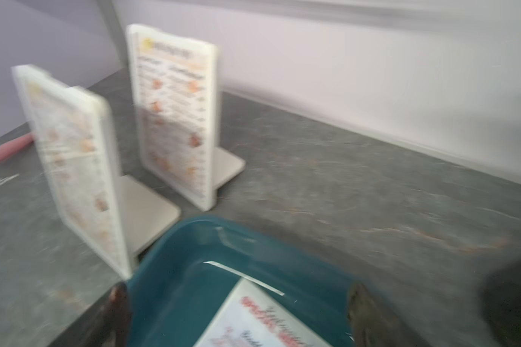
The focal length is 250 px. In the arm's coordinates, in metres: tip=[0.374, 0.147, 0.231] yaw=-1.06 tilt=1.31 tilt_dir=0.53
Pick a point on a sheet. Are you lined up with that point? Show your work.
Sheet: pixel (266, 341)
Spot straight below the gripper: below the picture
Offset right in the picture ≈ 0.013 m
Offset up in the picture ≈ 0.039 m
Picture right, in the arm's axes = (cos(yaw), sin(yaw)) = (cos(-1.06), sin(-1.06)) = (0.489, -0.872)
Picture up, in the arm's axes = (-sin(yaw), cos(yaw)) = (0.872, 0.489)
Move = offset right · picture right + offset up · picture up = 0.013 · (0.489, -0.872) + 0.039 · (0.872, 0.489) = (0.040, 0.008) m
Target = tip + move = (0.374, 0.147) + (0.040, 0.008) = (0.414, 0.155) m
Distance to move = √(0.040² + 0.008²) = 0.041 m
Lined up (within 0.02 m)? 0.041 ≥ 0.02, so no
